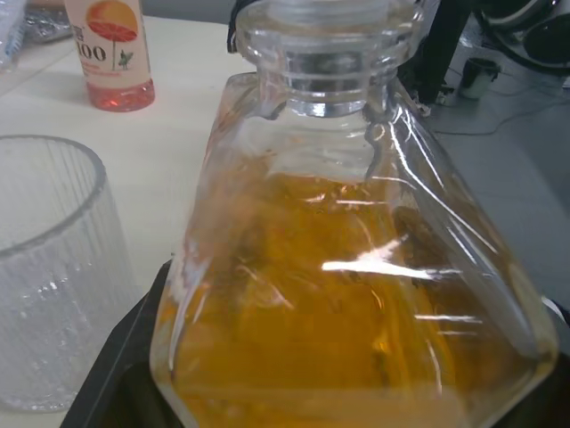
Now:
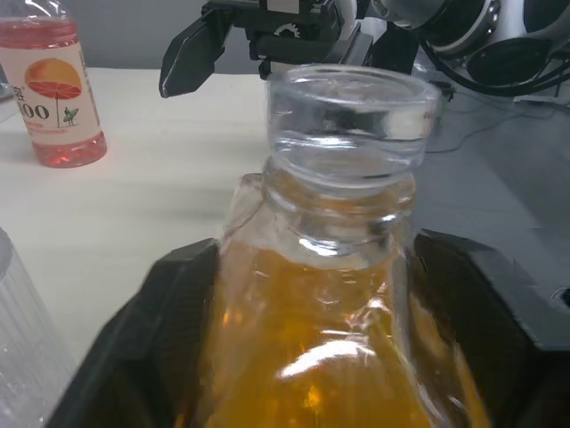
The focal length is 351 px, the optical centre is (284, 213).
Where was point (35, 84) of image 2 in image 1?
[95, 24]
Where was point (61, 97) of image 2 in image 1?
[118, 40]
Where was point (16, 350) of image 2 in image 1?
[98, 266]
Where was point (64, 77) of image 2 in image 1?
[123, 19]
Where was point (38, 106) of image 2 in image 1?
[96, 47]
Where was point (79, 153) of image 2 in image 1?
[129, 99]
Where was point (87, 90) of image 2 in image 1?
[142, 35]
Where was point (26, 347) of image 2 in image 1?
[104, 264]
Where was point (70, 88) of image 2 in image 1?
[127, 31]
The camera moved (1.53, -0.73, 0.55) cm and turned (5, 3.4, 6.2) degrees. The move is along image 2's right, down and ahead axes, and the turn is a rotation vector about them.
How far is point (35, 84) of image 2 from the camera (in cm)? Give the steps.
In image 1: (95, 24)
Lens distortion: small
With the camera's turn undone = (95, 24) rotated by (-5, -3.4, -6.2) degrees = (58, 78)
Disparity in x = 58 - 35 = 23 px
Pixels from centre = 58 - 284 = -226 px
Depth = (focal length * move right - pixels from centre * move ahead) / disparity = (351 * 1.53 - (-226) * 0.55) / 23 = (537.03 - (-124.3)) / 23 = 661.33 / 23 = 28.8 cm
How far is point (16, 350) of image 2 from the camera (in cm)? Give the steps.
In image 1: (98, 266)
Lens distortion: small
With the camera's turn undone = (98, 266) rotated by (-5, -3.4, -6.2) degrees = (75, 322)
Disparity in x = 75 - 16 = 59 px
Pixels from centre = 75 - 284 = -209 px
Depth = (focal length * move right - pixels from centre * move ahead) / disparity = (351 * 1.53 - (-209) * 0.55) / 59 = (537.03 - (-114.95)) / 59 = 651.98 / 59 = 11.1 cm
